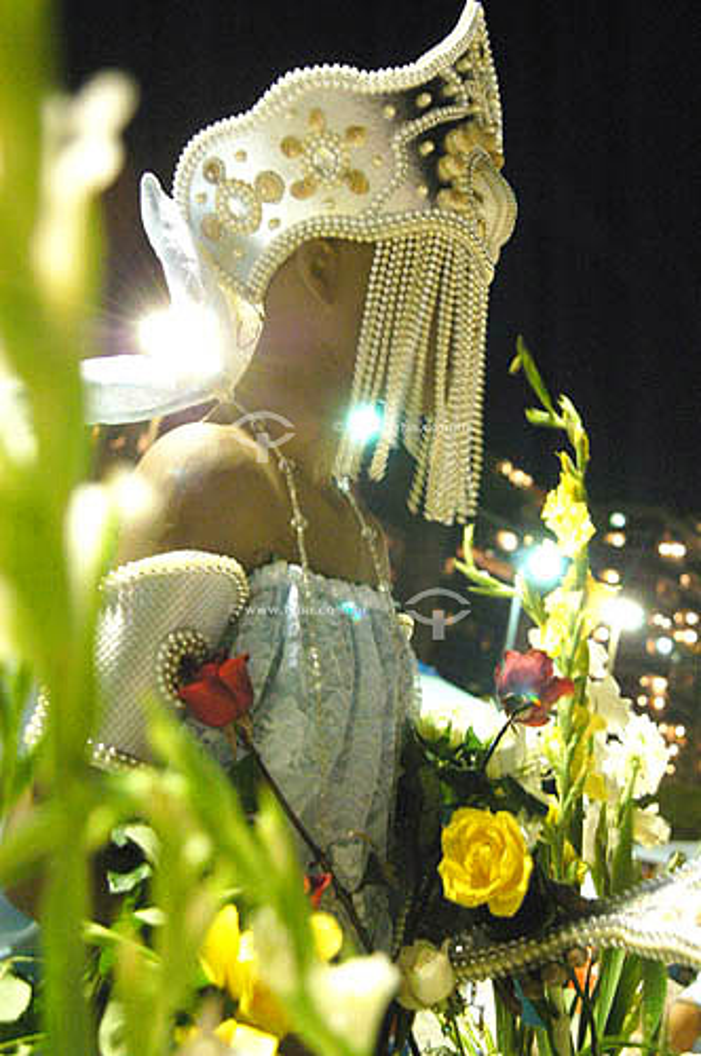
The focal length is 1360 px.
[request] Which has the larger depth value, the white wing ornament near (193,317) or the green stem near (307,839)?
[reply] The white wing ornament.
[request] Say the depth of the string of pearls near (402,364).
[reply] Approx. 132.9cm.
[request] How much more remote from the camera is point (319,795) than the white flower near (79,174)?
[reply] Approx. 65.1cm.
